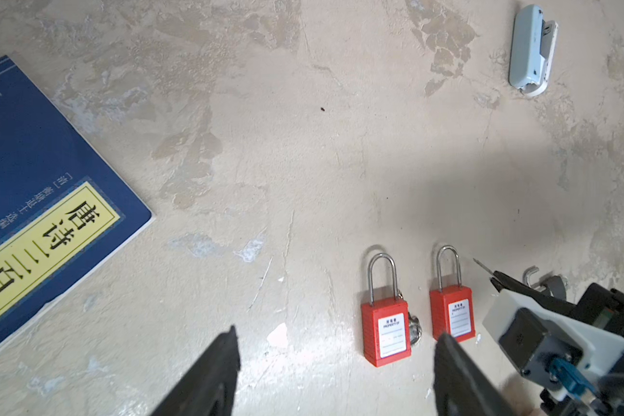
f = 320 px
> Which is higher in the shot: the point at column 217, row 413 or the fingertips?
The fingertips.
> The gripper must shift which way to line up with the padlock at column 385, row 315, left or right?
Right.
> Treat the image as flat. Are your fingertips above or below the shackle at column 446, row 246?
Below.
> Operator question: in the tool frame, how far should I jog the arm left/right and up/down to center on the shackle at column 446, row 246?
Right by 11.8 centimetres; down by 13.1 centimetres.
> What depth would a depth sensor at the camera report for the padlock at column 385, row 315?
Approximately 28.2 centimetres.
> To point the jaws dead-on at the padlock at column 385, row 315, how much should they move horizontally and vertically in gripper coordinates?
Right by 4.5 centimetres; down by 14.6 centimetres.
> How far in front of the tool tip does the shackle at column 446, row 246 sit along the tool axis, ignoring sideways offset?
Approximately 20.4 centimetres.
